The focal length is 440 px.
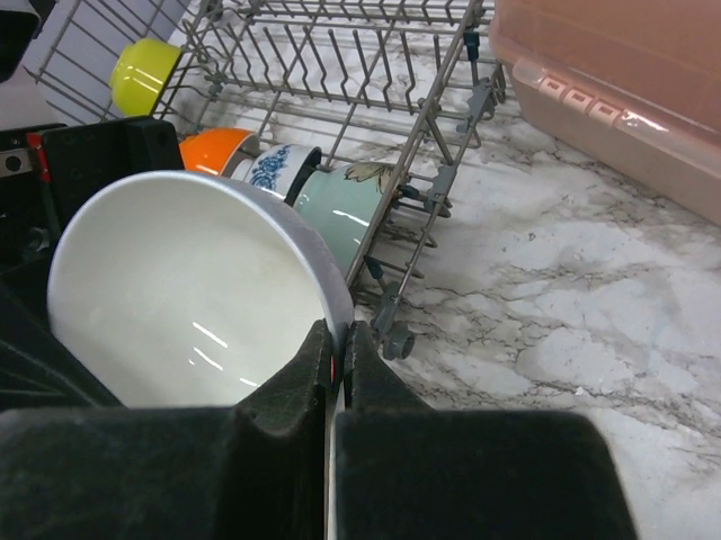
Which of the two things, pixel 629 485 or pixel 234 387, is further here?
pixel 629 485

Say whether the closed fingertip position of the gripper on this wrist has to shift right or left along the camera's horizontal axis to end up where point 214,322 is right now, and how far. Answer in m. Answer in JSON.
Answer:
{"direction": "left", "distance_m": 0.056}

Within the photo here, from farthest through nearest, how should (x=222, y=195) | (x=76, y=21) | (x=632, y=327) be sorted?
(x=76, y=21), (x=632, y=327), (x=222, y=195)

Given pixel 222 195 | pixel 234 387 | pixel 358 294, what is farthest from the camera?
pixel 358 294

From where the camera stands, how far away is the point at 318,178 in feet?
1.095

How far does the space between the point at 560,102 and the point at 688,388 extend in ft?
0.727

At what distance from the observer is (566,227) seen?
0.377 m

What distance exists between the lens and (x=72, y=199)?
18.3cm

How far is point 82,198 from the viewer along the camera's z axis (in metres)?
0.187

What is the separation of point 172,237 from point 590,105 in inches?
10.34

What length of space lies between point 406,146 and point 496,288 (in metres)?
0.170

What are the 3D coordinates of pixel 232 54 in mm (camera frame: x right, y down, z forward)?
(-172, -287, 575)

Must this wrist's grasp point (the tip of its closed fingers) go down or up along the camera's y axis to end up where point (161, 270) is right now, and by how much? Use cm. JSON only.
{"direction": "up", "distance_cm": 2.1}

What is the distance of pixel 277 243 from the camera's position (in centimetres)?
16.0

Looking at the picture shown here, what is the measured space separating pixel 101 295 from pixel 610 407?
0.339m

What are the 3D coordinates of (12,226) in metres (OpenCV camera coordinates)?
(-0.138, -0.018, 0.172)

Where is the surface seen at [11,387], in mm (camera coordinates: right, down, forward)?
(-124, 40, 154)

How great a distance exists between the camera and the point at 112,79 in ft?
1.716

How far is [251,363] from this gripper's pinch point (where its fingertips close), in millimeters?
55

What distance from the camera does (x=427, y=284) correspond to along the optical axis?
41.2cm

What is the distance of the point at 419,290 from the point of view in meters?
0.413

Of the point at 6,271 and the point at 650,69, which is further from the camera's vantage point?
the point at 650,69

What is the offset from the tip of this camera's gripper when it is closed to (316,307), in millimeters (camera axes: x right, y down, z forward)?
(-12, -7, 15)

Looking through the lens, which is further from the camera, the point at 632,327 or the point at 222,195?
the point at 632,327

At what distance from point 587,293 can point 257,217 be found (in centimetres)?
29.9

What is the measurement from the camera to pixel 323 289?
5.01 inches

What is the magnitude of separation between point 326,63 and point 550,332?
0.413m
